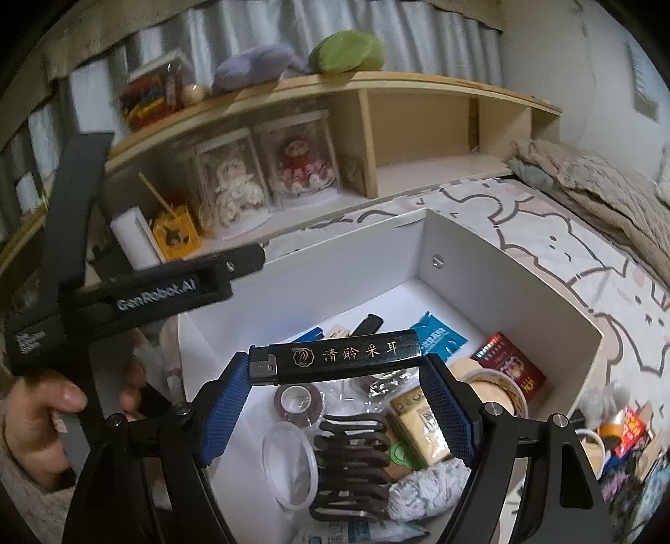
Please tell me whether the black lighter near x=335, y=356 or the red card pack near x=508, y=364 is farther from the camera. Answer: red card pack
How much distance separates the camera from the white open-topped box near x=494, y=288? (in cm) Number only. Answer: 25.5
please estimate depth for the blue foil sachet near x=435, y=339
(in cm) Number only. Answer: 27.7
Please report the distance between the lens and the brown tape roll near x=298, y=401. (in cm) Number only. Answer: 22.6
